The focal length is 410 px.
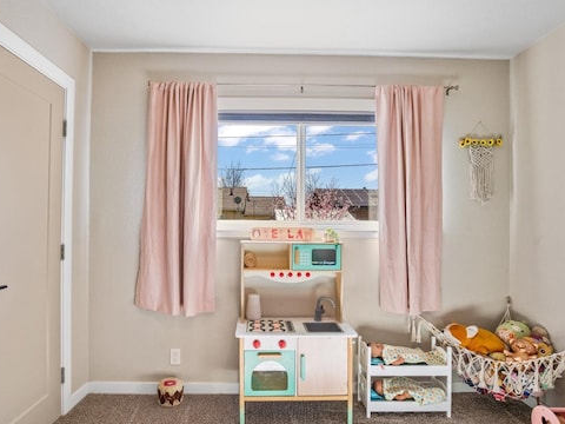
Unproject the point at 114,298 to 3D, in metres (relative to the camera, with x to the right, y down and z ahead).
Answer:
(-1.21, 0.62, 2.91)

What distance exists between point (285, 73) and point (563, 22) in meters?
1.73

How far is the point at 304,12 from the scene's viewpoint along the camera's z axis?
2.39 m

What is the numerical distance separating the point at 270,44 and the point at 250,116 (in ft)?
1.70

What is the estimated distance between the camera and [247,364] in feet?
8.28

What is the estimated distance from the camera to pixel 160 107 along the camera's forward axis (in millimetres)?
2840

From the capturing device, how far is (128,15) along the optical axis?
7.93 ft

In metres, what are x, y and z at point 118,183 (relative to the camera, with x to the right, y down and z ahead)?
(-1.18, -0.21, 2.91)

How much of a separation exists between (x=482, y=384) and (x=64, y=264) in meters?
2.65

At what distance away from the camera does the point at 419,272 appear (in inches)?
115

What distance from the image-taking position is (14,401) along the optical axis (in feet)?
6.75

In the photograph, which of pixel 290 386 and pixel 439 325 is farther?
pixel 439 325

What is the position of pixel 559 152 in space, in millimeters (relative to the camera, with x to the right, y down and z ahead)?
(1703, -366, 2616)

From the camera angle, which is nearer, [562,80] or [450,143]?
[562,80]

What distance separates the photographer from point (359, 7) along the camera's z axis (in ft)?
7.71

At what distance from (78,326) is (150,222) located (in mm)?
853

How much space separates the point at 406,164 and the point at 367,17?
991 millimetres

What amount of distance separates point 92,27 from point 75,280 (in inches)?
64.7

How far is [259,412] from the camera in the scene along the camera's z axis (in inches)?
106

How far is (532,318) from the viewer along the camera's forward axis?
2838 millimetres
